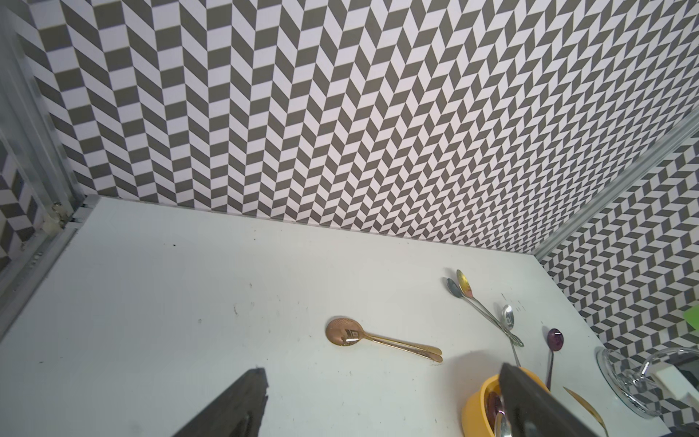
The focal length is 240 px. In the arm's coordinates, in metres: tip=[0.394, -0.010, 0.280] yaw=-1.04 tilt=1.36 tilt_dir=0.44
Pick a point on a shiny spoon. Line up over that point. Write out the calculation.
Shiny spoon: at (346, 333)
Where the gripper would land: below the image
Offset right in the image ~ 0.074 m
Offset up in the image ~ 0.160 m
Image right, in the arm's axes = (cos(yaw), sin(yaw)) = (cos(-1.04), sin(-1.04)) = (0.506, -0.862)
Image up, in the arm's axes = (-sin(yaw), cos(yaw)) = (0.862, 0.506)
Move = offset right * image right + offset up * image up = 0.074 * (0.506, -0.862) + 0.160 * (0.862, 0.506) = (0.175, 0.017) m
New position = tip + move = (0.394, -0.010) + (0.175, 0.017) = (0.569, 0.007) m
Length of the move = sqrt(0.175**2 + 0.017**2) = 0.176 m
Already lined up (within 0.02 m)? 0.176 >= 0.02, so no
